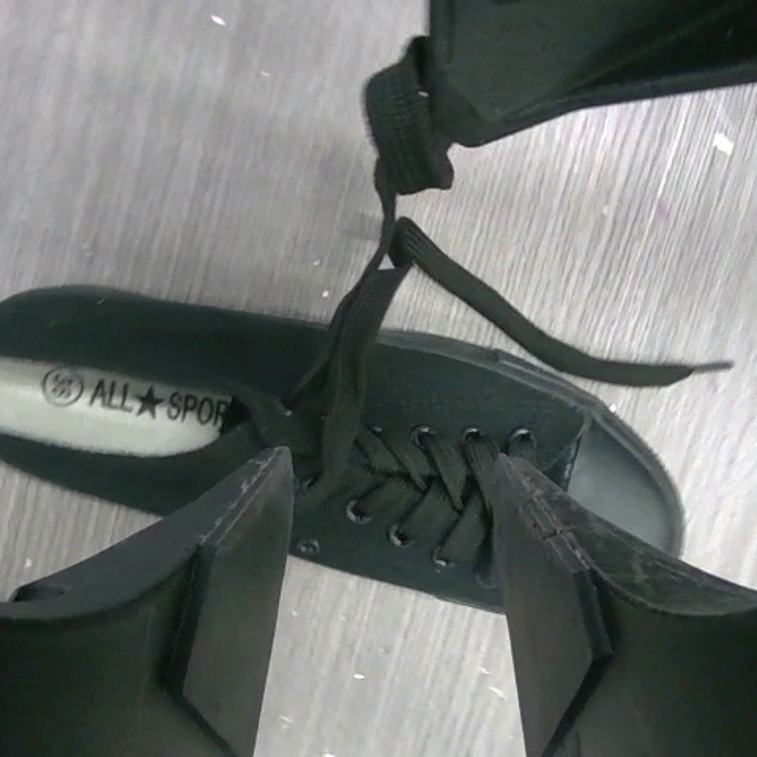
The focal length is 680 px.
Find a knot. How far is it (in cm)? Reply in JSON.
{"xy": [409, 142], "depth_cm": 12.7}
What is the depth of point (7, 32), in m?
0.234
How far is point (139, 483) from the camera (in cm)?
19.9
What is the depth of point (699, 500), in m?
0.276
